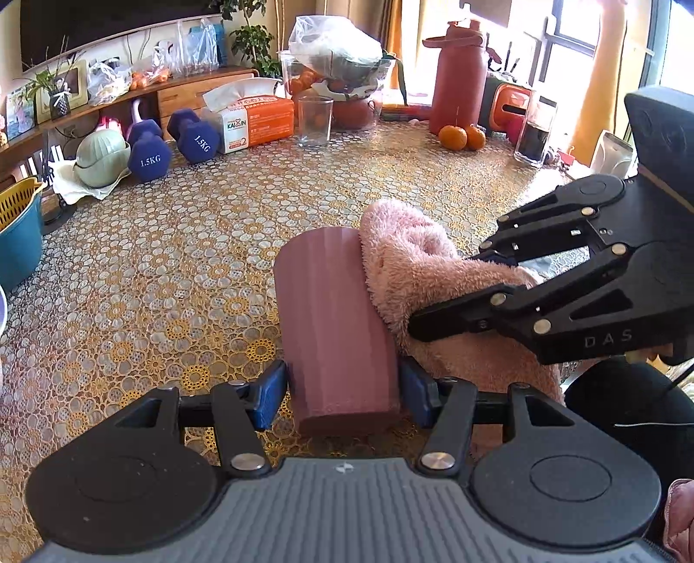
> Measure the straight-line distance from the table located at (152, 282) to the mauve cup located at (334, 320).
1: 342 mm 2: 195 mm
2
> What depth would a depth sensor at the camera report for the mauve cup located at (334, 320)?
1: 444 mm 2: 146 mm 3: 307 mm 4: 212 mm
2
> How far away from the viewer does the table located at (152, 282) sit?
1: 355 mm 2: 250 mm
2
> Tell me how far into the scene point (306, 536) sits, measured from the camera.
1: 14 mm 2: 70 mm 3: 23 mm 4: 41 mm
4
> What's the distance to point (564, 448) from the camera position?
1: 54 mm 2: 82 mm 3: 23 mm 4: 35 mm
1
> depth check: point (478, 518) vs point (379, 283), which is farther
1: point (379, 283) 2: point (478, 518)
1
